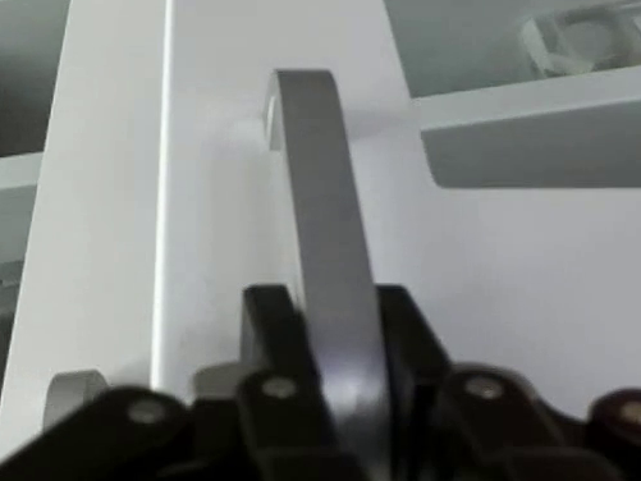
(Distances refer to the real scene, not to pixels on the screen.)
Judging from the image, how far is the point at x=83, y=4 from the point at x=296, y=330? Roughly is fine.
38 centimeters

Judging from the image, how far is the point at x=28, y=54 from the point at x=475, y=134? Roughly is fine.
34 centimeters

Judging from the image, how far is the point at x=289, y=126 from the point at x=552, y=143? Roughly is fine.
32 centimeters

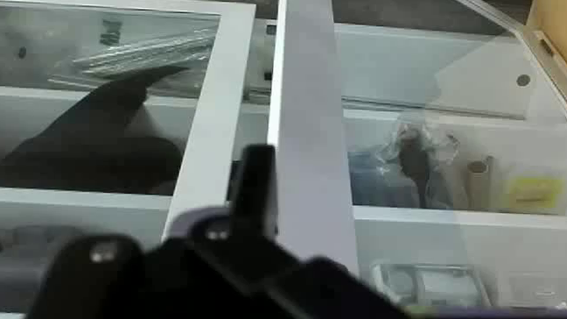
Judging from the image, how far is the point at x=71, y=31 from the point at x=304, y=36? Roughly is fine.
84 centimeters

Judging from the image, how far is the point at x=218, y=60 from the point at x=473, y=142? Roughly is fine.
47 centimeters

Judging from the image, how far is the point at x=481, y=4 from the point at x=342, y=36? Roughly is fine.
36 centimeters

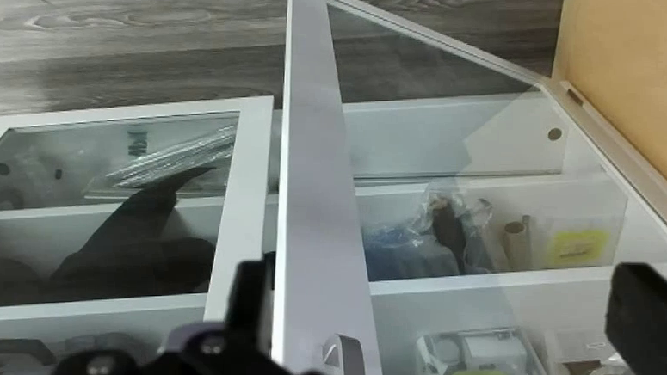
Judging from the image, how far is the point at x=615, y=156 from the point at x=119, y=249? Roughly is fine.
86 centimeters

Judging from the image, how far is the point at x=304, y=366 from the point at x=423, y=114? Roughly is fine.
109 centimeters

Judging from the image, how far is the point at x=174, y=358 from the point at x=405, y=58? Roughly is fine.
136 centimeters

